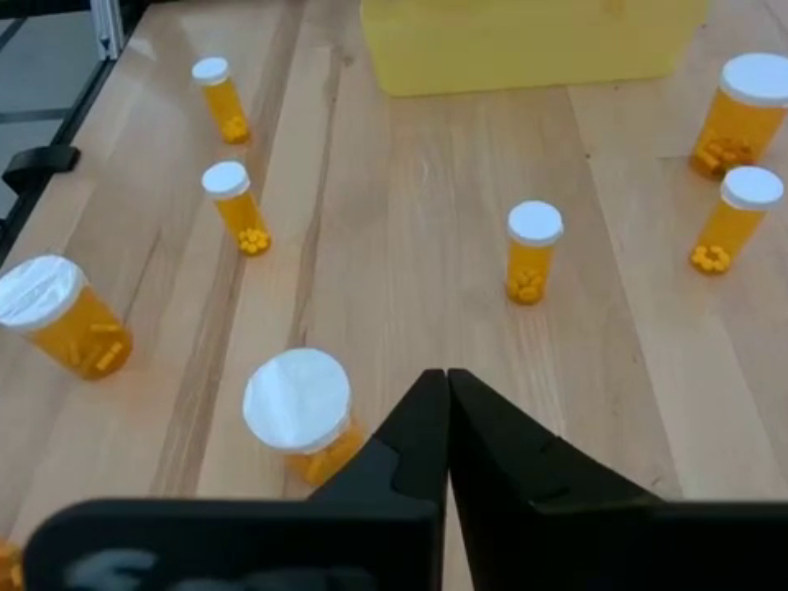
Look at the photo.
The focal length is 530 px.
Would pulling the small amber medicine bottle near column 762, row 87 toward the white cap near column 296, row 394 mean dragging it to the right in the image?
No.
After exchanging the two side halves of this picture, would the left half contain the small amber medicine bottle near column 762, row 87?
Yes.
